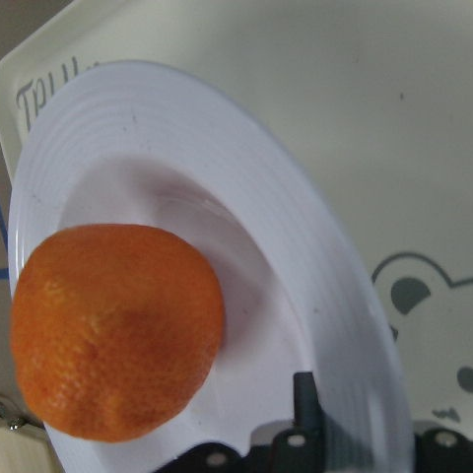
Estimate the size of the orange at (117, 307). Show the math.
Physical size ~ 6.9 cm
Endpoints: (117, 225), (117, 440)
Size in pixels = 440 - 225 = 215 px
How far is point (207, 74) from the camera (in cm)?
21.2
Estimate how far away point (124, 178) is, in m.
0.171
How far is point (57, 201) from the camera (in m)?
0.191
